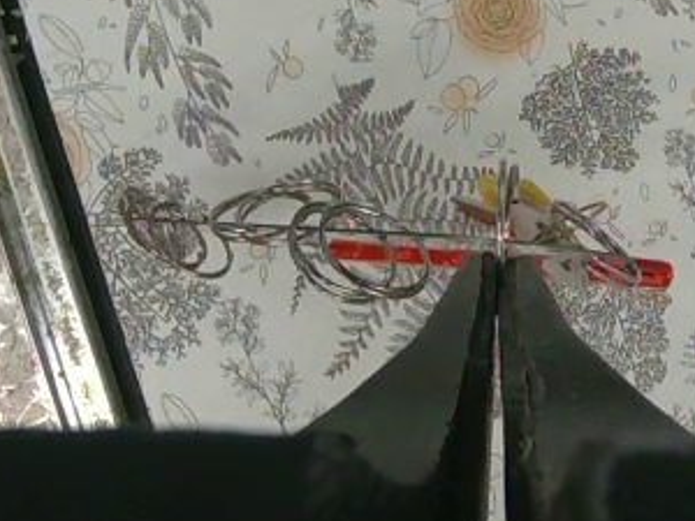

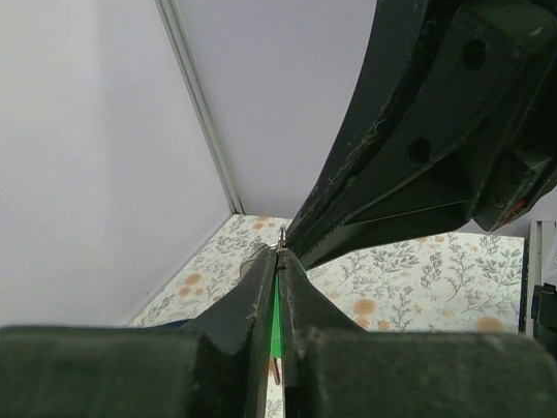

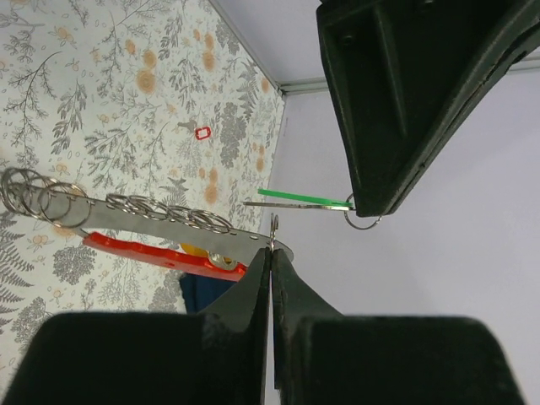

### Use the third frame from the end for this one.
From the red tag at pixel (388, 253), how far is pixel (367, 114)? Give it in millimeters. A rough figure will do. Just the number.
57

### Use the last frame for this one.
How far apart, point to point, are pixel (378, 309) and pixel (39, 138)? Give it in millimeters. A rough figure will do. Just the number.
713

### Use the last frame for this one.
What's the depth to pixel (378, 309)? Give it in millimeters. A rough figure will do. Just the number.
754

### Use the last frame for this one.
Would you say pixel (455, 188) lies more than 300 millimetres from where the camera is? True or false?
true

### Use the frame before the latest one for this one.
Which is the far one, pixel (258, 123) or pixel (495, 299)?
pixel (258, 123)

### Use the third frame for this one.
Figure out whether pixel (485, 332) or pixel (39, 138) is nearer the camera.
pixel (485, 332)

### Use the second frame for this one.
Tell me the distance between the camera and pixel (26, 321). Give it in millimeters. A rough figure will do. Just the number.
691

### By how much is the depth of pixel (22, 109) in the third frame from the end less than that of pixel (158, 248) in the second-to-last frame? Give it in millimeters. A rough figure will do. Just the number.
583

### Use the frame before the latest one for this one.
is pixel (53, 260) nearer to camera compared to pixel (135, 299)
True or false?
true

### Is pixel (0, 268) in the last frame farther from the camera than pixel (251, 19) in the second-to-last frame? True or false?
false

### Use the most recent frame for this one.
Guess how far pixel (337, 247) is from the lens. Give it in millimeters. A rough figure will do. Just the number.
835

